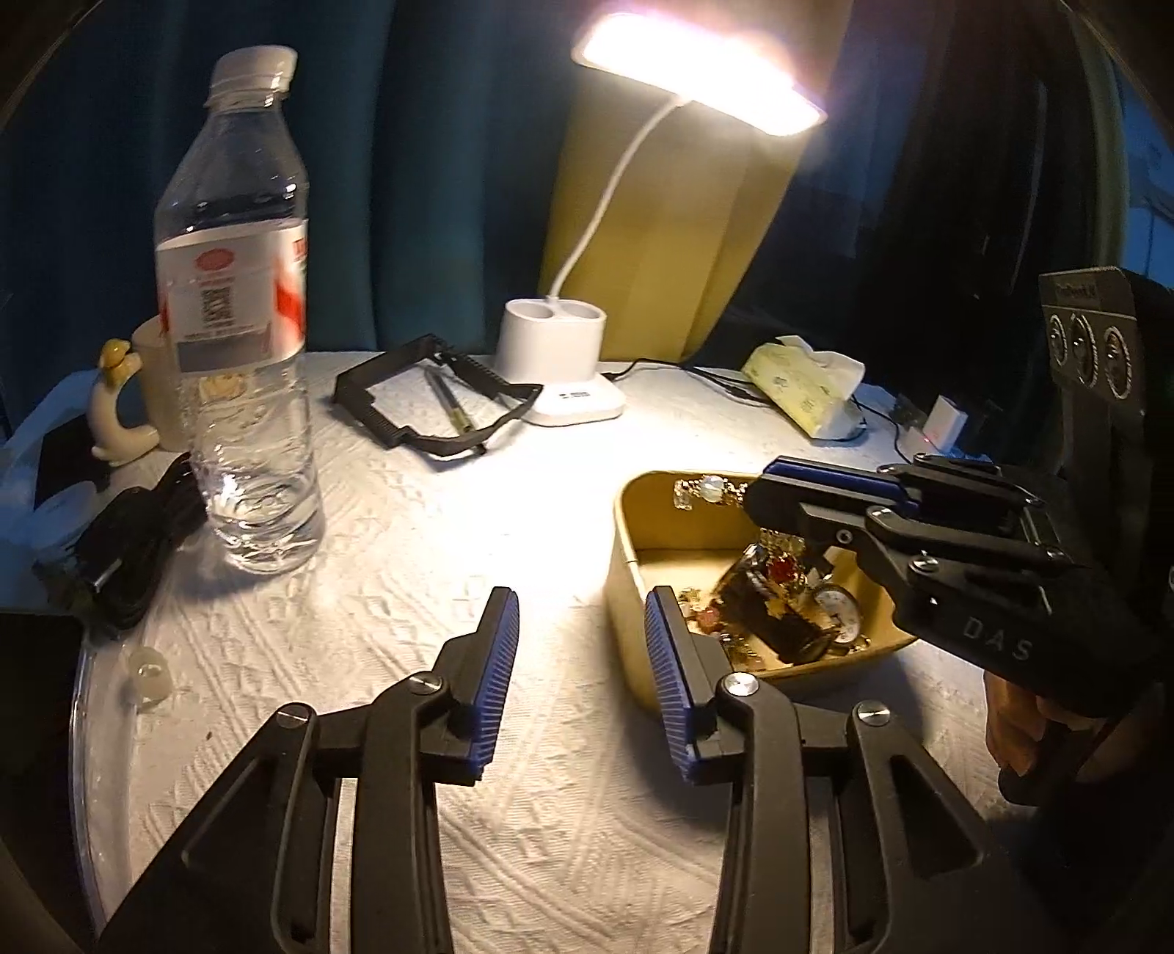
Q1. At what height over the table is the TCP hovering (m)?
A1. The drop is 0.067 meters.

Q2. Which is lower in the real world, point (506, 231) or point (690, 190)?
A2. It's point (506, 231).

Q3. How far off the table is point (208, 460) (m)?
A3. Its height is 0.069 meters.

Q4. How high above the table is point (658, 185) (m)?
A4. It's 0.194 meters up.

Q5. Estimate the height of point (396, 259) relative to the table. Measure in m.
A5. Its height is 0.092 meters.

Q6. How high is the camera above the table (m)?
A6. It's 0.171 meters up.

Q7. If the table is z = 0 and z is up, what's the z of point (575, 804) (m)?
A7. Its height is 0.000 meters.

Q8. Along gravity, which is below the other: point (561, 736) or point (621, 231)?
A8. Point (561, 736) is lower.

